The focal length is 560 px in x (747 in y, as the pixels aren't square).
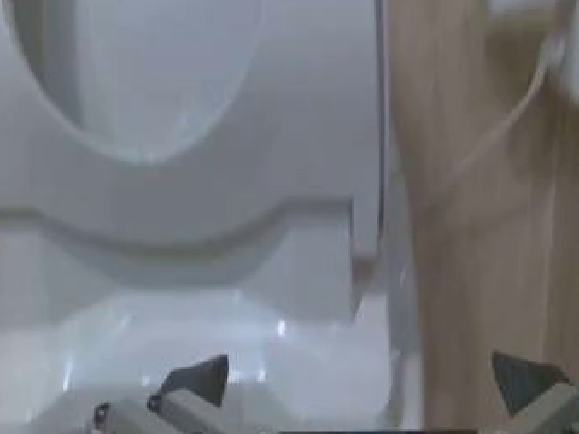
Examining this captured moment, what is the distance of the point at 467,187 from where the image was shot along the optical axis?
722mm

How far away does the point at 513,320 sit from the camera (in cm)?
75.4

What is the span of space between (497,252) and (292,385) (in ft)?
1.39

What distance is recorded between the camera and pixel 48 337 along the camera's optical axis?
1.532ft

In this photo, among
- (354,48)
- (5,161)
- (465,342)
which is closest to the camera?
(354,48)

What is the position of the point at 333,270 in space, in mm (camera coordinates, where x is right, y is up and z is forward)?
(35, -31, 435)

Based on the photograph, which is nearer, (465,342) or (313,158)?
(313,158)

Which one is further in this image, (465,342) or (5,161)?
(465,342)

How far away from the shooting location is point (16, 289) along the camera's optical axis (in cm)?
45.7

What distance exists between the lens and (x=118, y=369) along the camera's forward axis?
1.491ft

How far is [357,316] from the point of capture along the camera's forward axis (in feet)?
1.45

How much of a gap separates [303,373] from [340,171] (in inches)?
4.76

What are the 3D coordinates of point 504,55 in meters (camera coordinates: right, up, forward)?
(0.272, 0.153, 0.677)

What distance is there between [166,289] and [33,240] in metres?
0.10

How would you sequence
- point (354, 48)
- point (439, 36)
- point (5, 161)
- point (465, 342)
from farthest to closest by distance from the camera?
1. point (465, 342)
2. point (439, 36)
3. point (5, 161)
4. point (354, 48)

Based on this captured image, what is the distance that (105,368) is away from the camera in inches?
18.00

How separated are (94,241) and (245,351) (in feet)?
0.44

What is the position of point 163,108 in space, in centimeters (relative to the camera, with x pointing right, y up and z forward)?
(-9.6, 6.3, 43.6)

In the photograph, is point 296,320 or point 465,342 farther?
point 465,342

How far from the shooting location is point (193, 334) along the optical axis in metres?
0.45

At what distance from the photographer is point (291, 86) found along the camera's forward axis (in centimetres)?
38.9

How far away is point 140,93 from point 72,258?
0.11 m

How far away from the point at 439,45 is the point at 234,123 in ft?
1.27
